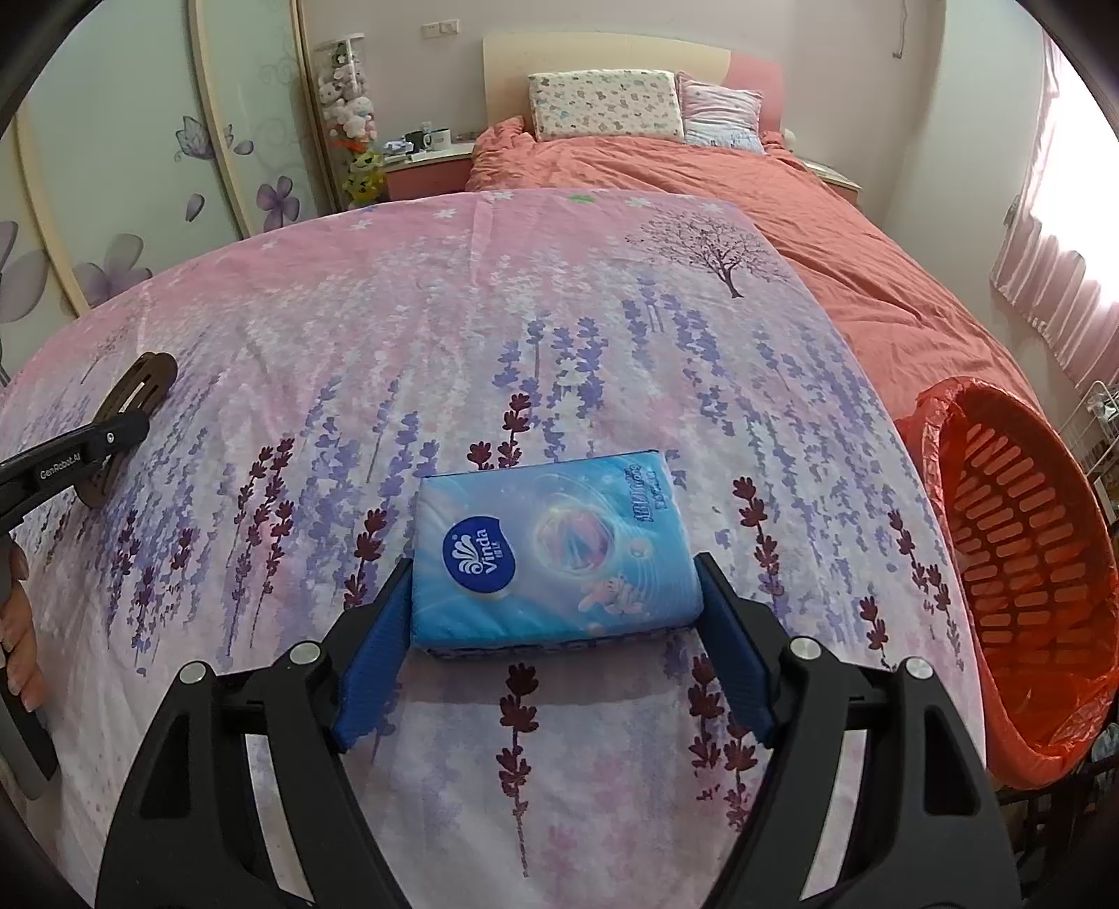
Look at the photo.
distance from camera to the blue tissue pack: 10.4 cm
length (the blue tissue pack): 6.9 cm
